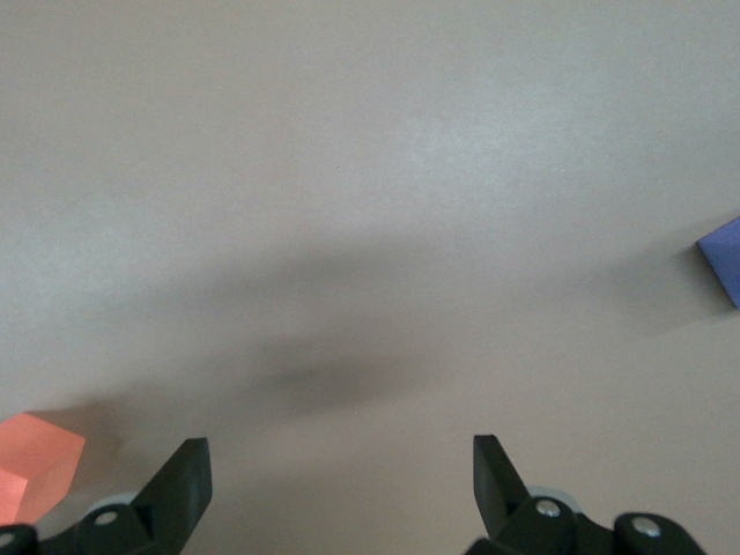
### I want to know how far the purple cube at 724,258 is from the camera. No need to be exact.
Around 31 cm

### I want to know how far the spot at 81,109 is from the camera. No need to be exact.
Around 34 cm

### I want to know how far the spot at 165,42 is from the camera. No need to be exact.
Around 33 cm

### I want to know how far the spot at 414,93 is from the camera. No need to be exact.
Around 32 cm

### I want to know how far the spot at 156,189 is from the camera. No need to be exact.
Around 35 cm

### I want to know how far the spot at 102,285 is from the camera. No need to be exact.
Around 36 cm

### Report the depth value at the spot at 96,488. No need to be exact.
Around 39 cm

